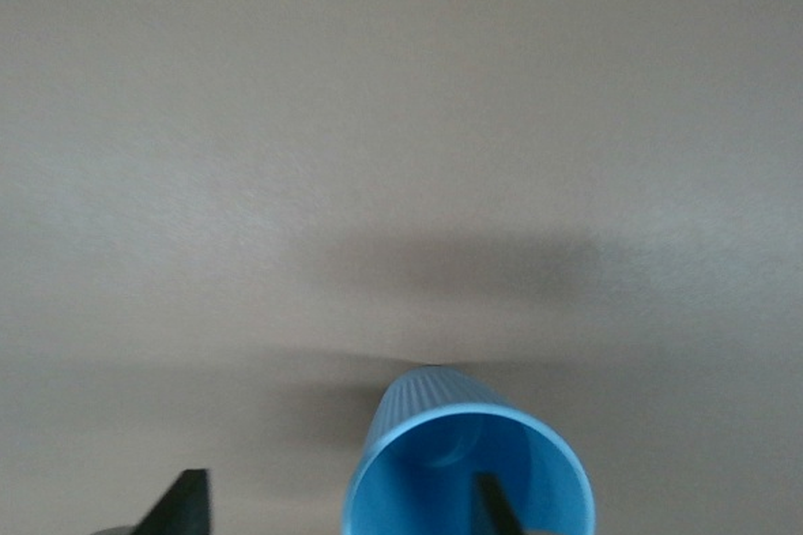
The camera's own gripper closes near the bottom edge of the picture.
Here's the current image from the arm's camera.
the blue cup left/right of gripper: Right.
axial distance tip to the blue cup: 10.2 cm.
